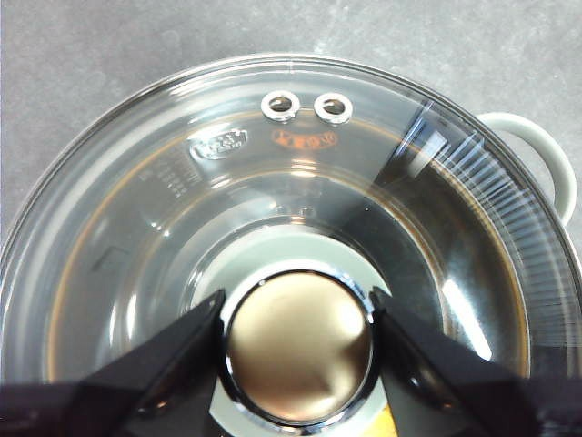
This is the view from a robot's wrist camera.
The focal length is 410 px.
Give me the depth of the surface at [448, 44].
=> 0.353 m
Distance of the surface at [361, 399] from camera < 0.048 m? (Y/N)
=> N
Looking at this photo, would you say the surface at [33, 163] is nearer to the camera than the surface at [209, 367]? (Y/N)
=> N
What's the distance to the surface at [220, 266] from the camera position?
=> 0.133 m
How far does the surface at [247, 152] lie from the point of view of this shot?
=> 0.167 m
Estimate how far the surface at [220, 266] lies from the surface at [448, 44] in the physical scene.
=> 0.314 m
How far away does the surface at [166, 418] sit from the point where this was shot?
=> 0.084 m
